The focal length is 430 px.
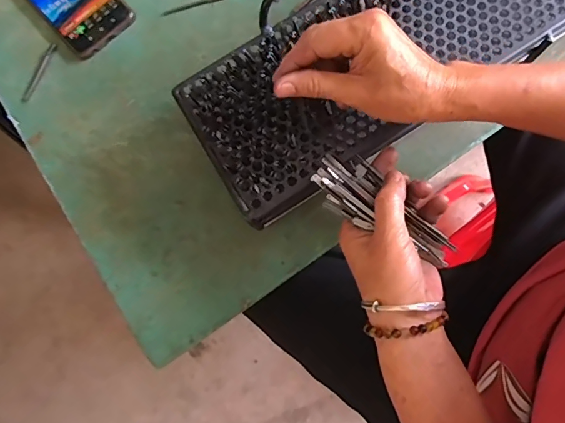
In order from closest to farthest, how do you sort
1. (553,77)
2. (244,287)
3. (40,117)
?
(553,77) → (244,287) → (40,117)

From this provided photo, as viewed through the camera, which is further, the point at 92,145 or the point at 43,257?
the point at 43,257

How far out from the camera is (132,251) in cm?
44.3

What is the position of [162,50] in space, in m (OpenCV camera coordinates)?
(-0.126, -0.173, 0.461)

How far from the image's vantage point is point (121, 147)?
457 mm

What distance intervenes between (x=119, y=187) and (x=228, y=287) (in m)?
0.151

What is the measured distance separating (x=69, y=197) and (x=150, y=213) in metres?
0.086

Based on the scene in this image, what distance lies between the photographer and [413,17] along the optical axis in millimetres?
357

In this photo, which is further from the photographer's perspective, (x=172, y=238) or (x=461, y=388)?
(x=172, y=238)

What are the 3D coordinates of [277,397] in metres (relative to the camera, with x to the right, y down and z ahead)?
(-0.005, 0.415, 1.018)

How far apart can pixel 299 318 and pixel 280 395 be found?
56.9 cm

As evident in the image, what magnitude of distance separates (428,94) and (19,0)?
0.472m

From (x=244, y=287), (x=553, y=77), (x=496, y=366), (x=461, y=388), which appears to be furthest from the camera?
(x=244, y=287)

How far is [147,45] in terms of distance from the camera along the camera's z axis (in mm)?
465

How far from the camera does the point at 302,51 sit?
0.286 meters

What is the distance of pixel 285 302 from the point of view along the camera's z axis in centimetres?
53.0

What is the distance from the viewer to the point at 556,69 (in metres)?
0.273

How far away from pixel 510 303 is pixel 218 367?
808 mm

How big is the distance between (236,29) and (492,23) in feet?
0.856

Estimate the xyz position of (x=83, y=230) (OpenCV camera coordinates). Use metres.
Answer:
(-0.193, 0.016, 0.453)

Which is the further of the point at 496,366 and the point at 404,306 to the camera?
the point at 496,366

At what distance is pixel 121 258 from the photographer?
1.454ft

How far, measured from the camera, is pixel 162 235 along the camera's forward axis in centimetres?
44.0
